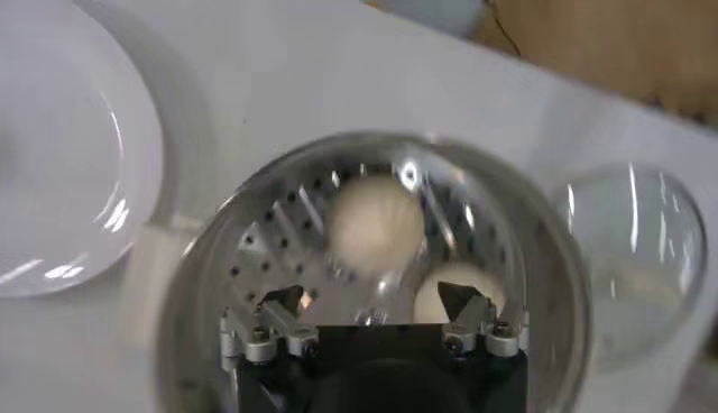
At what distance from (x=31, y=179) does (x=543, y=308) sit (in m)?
0.518

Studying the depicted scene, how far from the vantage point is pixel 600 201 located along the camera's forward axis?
491 mm

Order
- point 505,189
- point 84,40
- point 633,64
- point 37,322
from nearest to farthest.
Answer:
point 505,189, point 84,40, point 37,322, point 633,64

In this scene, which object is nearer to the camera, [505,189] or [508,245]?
[505,189]

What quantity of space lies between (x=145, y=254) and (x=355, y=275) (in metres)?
0.153

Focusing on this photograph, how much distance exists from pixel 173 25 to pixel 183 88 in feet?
0.206

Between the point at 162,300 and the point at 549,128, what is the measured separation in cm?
45.4

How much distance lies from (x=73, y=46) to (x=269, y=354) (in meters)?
0.391

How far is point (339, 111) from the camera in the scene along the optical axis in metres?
0.422

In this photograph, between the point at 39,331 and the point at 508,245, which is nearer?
the point at 508,245

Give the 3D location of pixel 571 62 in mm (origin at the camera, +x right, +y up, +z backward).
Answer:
(490, 351, -854)

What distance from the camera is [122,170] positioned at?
1.283 ft

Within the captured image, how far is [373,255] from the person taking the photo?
0.262m

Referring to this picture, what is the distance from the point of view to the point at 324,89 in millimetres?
414

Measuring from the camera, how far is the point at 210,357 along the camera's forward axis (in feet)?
0.934

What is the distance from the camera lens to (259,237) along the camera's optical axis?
290 millimetres

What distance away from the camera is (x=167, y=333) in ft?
0.793

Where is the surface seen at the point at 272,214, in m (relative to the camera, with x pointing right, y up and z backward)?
(-0.070, -0.001, -0.288)

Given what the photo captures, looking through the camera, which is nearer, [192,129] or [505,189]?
[505,189]

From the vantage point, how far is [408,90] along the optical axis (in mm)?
427

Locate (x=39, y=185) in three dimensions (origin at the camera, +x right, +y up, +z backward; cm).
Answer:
(-34.3, 2.9, -38.9)

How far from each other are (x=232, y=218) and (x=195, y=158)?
0.179 metres

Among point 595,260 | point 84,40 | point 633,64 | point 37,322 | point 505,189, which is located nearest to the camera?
point 505,189
